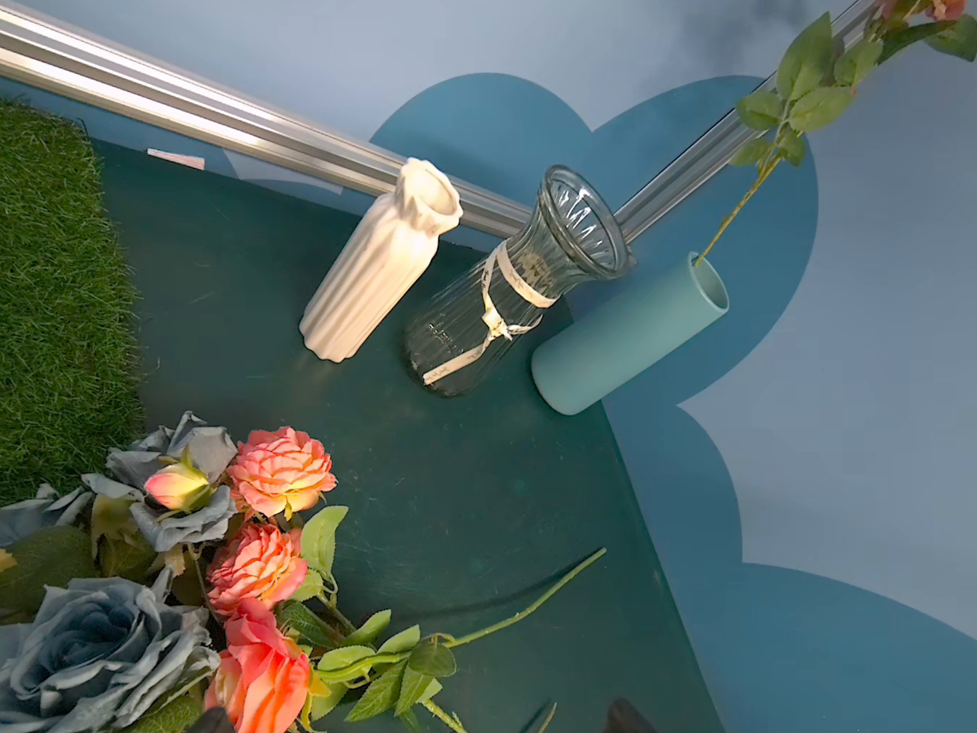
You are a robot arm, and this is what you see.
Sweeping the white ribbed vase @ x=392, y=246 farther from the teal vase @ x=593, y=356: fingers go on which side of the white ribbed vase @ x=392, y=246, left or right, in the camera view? right
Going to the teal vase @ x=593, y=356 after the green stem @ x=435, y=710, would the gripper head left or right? right
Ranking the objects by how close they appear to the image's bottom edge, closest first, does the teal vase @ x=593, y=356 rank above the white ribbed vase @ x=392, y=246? yes
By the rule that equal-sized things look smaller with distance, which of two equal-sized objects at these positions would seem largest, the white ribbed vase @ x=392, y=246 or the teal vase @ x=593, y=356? the white ribbed vase
